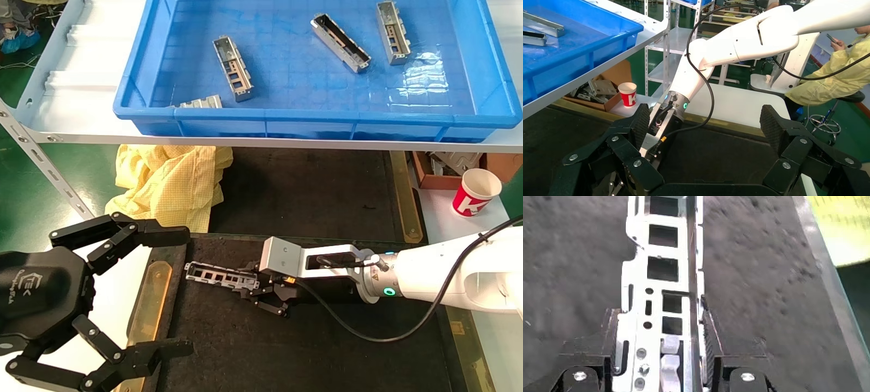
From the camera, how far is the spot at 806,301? The camera is 0.226 meters from the spot at 806,301.
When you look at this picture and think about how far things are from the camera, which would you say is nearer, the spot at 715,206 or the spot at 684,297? The closer one is the spot at 684,297.
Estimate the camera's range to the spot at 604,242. Roughly 0.205 meters from the viewpoint.
